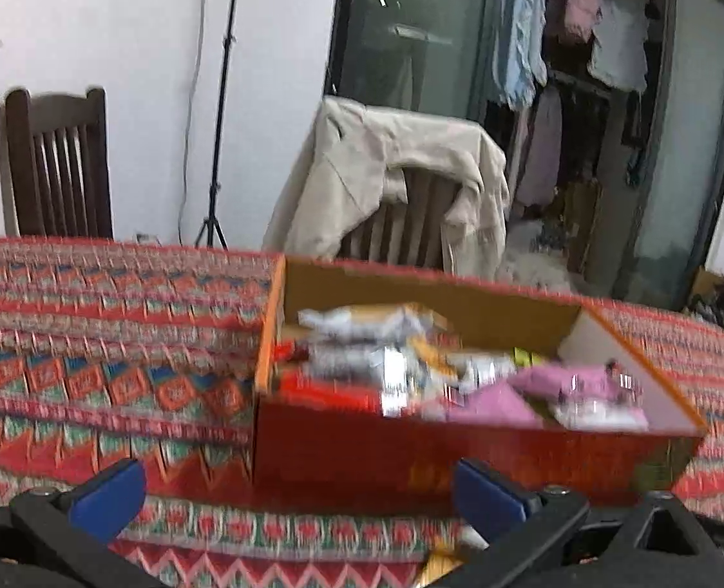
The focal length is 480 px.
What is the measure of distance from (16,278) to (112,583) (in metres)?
0.538

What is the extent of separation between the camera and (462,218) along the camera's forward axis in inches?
47.03

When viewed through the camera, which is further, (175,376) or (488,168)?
(488,168)

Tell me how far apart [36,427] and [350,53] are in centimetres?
187.5

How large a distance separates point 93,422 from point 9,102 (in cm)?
62.5

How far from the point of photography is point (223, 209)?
176.2 cm

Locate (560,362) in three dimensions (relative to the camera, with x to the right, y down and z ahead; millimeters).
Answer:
(219, 70, 493)

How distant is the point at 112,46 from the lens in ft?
3.133

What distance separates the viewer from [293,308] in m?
0.451

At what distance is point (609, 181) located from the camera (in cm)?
358.7

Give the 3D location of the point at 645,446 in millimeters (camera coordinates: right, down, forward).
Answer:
(193, 95, 271)

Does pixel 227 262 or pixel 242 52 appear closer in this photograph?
pixel 227 262

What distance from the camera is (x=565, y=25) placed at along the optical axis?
2244 mm

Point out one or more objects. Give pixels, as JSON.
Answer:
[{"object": "dark glass door", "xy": [406, 11]}, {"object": "snack packets", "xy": [433, 365]}]

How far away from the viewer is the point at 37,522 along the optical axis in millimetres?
66

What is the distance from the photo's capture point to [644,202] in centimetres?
222.2

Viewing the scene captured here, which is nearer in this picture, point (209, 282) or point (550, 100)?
point (209, 282)

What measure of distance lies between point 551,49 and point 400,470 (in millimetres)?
3246
